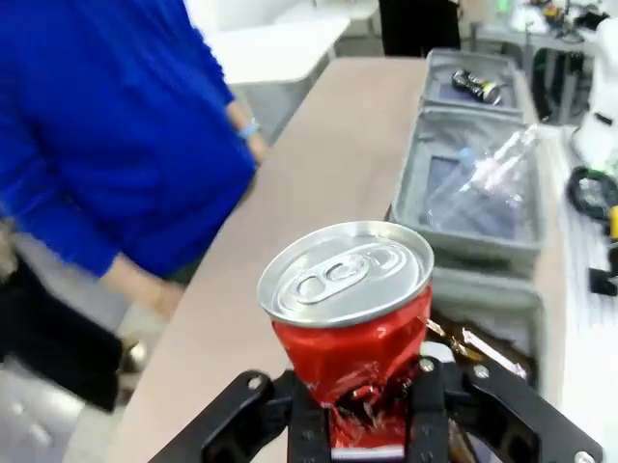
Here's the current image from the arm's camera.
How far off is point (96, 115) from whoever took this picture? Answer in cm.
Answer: 39.4
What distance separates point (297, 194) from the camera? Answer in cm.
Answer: 64.8
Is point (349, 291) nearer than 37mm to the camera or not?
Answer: no
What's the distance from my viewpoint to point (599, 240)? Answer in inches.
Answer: 22.9
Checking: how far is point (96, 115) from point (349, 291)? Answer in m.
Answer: 0.462
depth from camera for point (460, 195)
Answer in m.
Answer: 0.562
